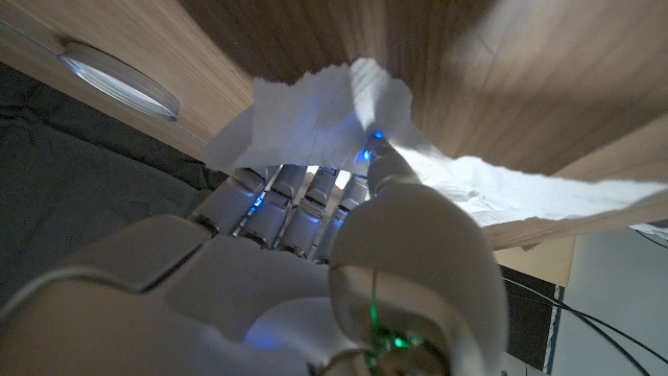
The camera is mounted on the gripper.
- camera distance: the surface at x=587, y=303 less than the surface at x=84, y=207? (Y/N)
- N
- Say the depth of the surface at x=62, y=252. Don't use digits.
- fifty-two centimetres
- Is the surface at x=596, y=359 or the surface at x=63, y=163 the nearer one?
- the surface at x=63, y=163
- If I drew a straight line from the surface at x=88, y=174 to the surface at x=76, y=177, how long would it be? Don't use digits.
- two centimetres
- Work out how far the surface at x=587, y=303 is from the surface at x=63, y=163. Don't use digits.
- two hundred three centimetres
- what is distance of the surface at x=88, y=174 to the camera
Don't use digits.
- fifty-two centimetres
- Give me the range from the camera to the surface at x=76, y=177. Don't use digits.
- fifty-one centimetres
